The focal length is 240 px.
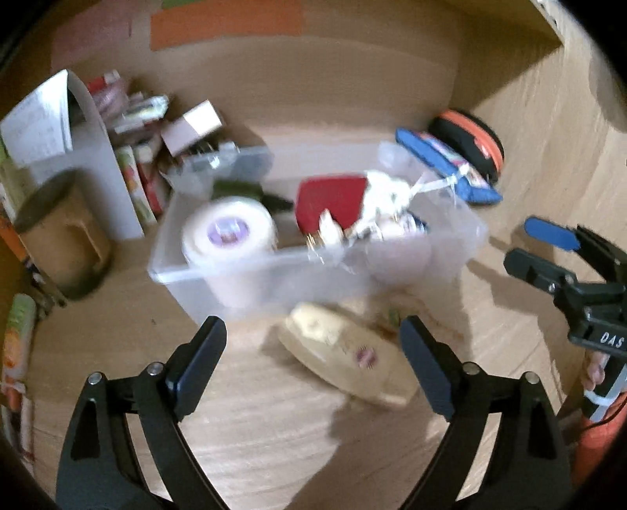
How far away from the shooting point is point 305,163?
260 millimetres

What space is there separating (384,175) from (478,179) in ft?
0.655

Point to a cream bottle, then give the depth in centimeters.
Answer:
(345, 353), 14.6 centimeters

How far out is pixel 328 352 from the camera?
14.8cm

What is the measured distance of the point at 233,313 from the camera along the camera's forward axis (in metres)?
0.174

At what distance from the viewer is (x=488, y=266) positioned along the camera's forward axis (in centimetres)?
24.7

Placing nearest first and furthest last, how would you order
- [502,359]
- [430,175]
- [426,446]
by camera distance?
1. [426,446]
2. [502,359]
3. [430,175]

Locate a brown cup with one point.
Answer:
(63, 235)

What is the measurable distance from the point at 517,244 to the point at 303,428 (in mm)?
392

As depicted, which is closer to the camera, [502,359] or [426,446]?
[426,446]

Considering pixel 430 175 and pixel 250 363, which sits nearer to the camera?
pixel 250 363

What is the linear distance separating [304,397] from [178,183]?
202 mm

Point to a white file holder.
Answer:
(94,157)

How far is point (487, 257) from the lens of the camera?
0.258 meters

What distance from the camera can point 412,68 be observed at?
30.0cm

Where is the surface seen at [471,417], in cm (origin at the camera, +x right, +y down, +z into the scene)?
(4.3, 4.4, 4.3)

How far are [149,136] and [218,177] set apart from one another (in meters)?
0.099

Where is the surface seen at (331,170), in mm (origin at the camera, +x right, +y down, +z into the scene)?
(22, -100, 276)

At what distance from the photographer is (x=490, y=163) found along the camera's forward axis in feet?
0.925

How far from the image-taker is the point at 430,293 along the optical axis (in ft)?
0.706
